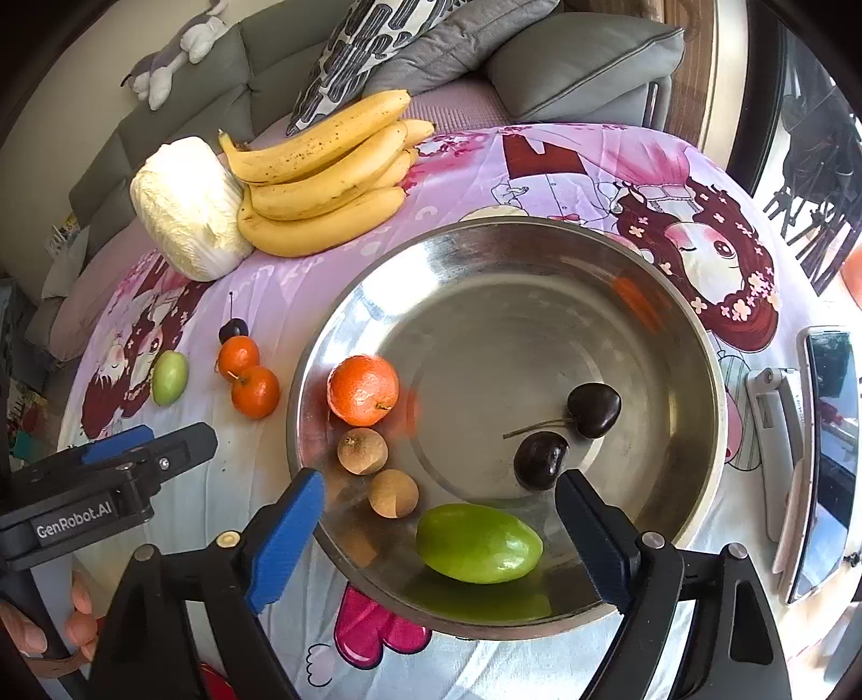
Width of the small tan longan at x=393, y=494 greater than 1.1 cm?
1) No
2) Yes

2

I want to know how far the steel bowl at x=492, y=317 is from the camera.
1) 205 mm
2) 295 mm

1

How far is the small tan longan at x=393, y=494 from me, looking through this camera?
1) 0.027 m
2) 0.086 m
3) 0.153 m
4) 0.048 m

3

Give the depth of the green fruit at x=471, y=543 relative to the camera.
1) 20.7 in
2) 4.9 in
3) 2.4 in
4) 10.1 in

2

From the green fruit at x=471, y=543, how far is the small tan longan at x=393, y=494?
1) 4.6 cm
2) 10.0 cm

1

